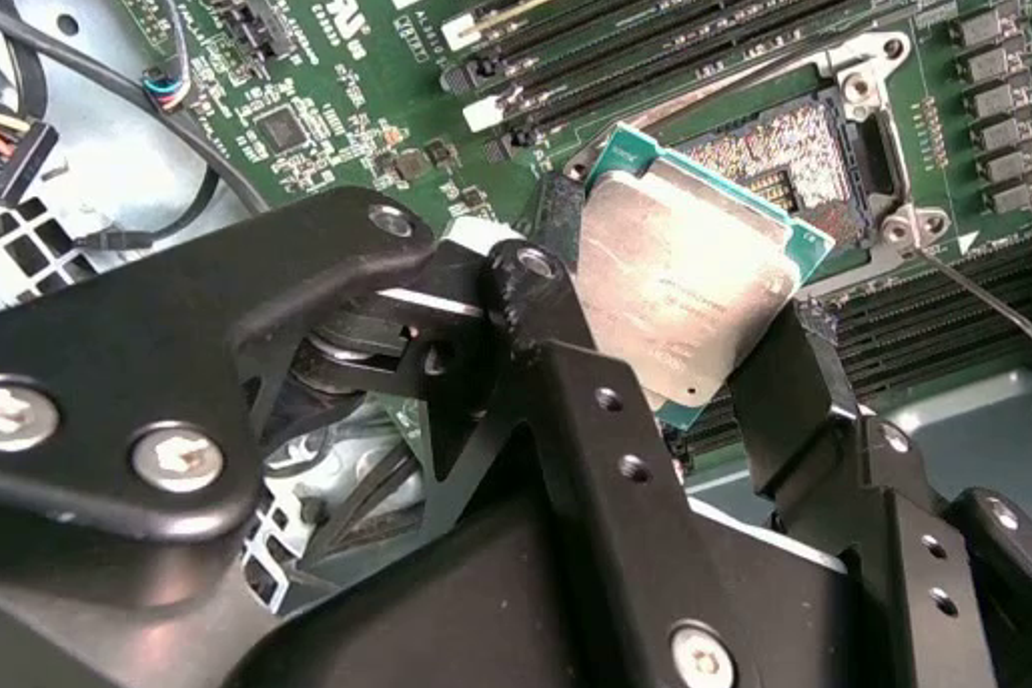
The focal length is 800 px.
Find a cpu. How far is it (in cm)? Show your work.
Position in the image: (686, 287)
Opposite edges: (583, 194), (759, 337)
Span in the image = sqrt((759 - 583)**2 + (337 - 194)**2) = 227 px
Actual span ~ 4.1 cm
Distance = focal length * actual span / span in the image = 800 * 4.1 / 227 = 14.4 cm
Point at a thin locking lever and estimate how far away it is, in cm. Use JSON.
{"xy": [1008, 313], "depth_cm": 21.5}
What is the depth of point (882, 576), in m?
0.09
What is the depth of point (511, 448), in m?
0.09
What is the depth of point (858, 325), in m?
0.26
